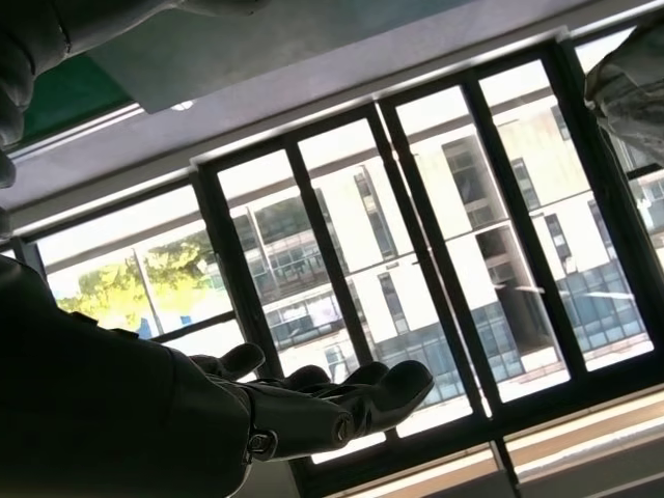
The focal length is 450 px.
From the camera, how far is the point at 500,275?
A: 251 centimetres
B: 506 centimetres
A
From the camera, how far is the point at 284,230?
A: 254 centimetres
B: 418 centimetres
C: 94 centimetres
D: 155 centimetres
A
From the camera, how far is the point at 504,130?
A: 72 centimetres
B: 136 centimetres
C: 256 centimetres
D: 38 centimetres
C
